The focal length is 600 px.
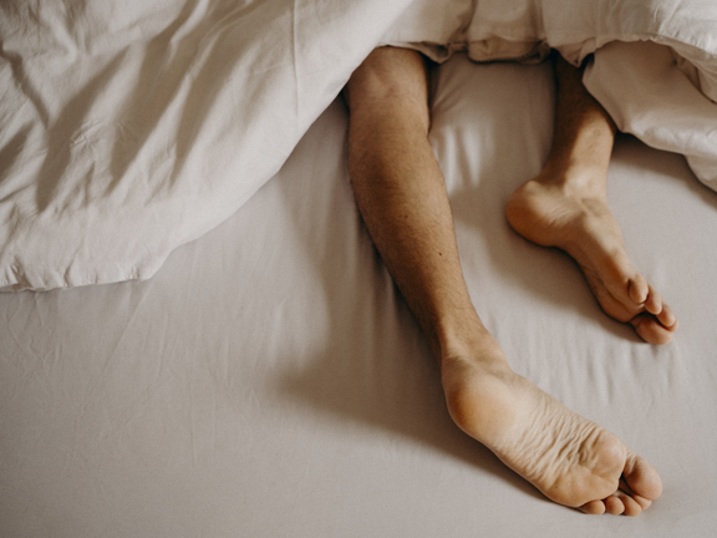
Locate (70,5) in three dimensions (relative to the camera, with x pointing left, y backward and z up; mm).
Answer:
(418, -903, 383)

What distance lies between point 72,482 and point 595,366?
24.1 inches

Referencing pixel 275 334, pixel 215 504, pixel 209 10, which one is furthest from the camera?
pixel 209 10

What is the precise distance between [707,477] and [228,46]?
828 mm

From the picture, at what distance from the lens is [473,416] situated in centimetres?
62

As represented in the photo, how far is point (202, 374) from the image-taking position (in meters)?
0.74

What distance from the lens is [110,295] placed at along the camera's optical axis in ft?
2.67

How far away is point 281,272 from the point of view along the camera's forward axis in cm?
82

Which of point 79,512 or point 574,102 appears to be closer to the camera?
point 79,512

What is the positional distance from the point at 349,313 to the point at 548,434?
29 cm

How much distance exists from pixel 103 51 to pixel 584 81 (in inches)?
29.1

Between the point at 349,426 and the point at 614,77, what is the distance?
66cm

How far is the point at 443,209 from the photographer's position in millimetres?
827

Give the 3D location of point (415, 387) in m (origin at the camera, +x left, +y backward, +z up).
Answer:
(-0.07, -0.72, -0.14)

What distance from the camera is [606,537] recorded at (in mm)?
599

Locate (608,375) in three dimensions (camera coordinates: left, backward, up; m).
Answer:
(-0.31, -0.72, -0.13)

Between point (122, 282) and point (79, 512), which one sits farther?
point (122, 282)

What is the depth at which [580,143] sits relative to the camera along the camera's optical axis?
894 millimetres

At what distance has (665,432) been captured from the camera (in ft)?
2.18

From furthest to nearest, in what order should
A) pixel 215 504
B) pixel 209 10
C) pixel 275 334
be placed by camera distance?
pixel 209 10, pixel 275 334, pixel 215 504

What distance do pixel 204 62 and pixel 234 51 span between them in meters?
0.05

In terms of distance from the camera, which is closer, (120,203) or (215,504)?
(215,504)

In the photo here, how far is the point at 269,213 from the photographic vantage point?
2.91 feet
